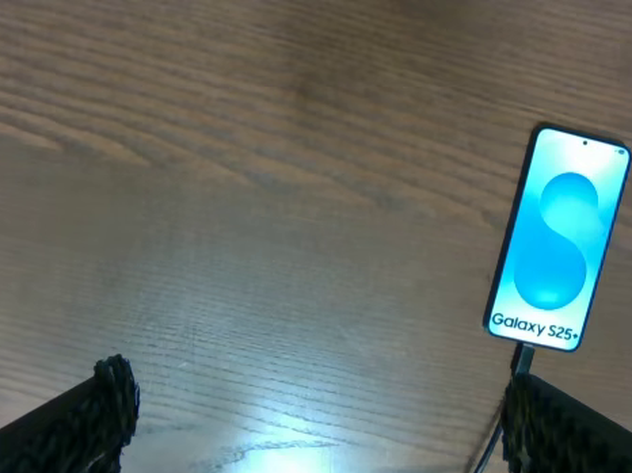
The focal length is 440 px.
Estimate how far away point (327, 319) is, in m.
0.323
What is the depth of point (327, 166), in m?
0.313
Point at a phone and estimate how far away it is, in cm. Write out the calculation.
Location: (577, 161)
Edge pixels: (530, 343), (585, 133)
Apparent size = sqrt((585 - 530)^2 + (343 - 133)^2) = 217 px
True size: about 15.8 cm
Distance = focal length * true size / apparent size = 440 * 15.8 / 217 = 32.0 cm
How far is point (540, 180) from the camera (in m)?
0.316
